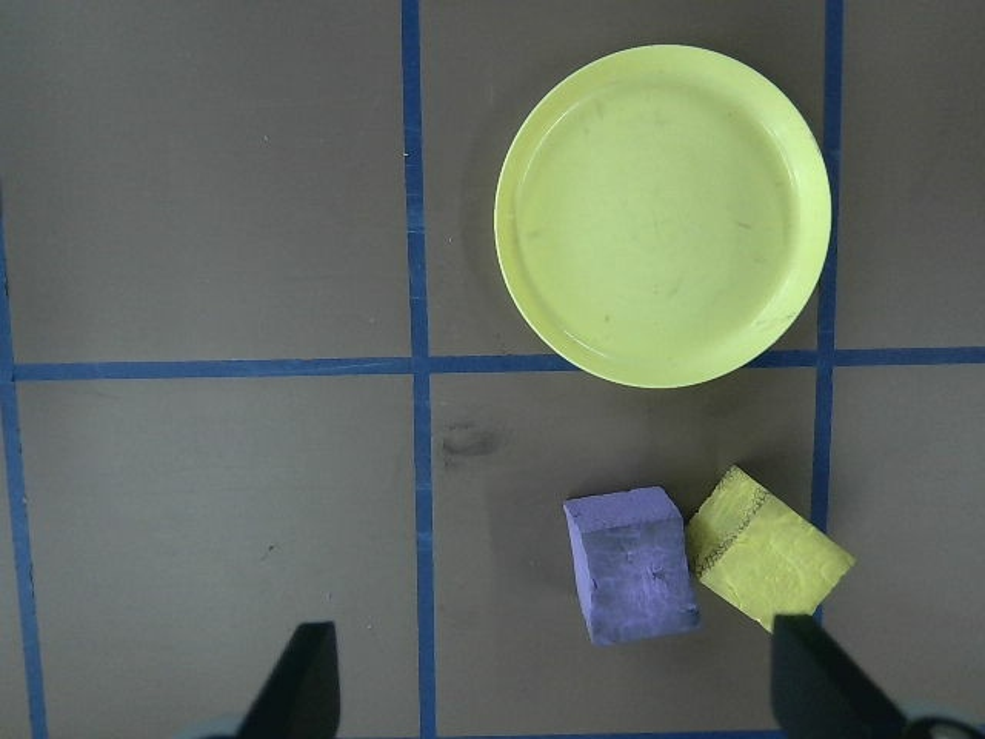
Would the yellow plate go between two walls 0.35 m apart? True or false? True.
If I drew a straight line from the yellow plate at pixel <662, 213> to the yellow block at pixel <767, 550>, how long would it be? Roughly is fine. Roughly 0.19 m.
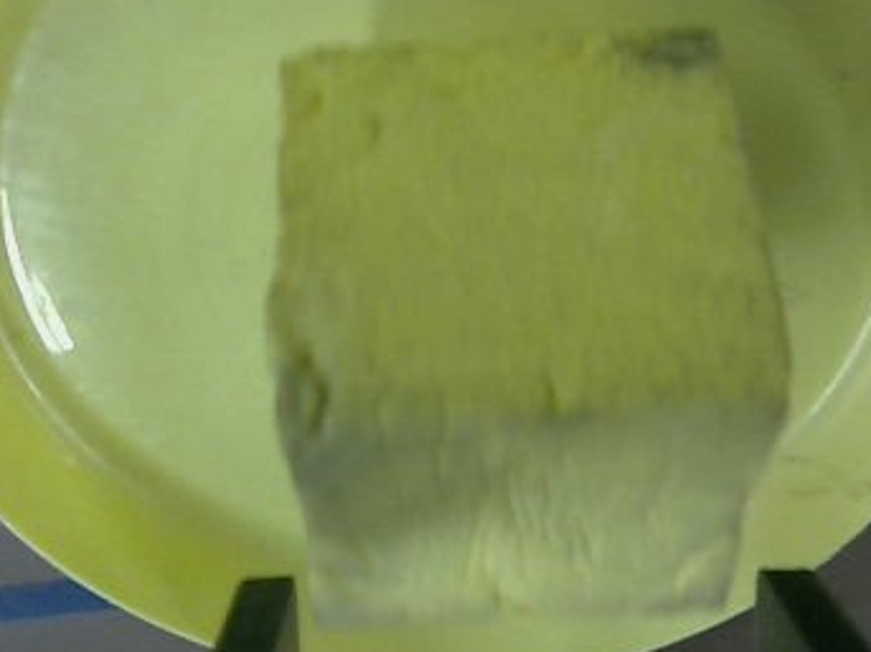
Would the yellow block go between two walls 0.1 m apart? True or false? True.
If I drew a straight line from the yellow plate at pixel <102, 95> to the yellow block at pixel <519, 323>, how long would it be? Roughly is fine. Roughly 0.09 m.
